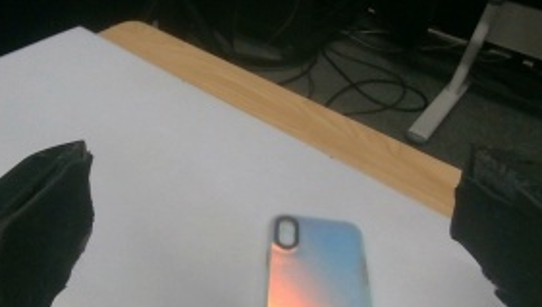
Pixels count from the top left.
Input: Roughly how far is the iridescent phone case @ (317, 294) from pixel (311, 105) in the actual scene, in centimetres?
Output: 26.3 centimetres
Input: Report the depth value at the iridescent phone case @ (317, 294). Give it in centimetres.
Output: 31.0 centimetres
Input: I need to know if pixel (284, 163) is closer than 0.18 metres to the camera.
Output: no
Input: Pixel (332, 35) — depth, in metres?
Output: 1.926 metres
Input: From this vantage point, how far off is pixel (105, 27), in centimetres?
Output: 140.3 centimetres
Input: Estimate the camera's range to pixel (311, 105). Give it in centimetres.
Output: 51.7 centimetres
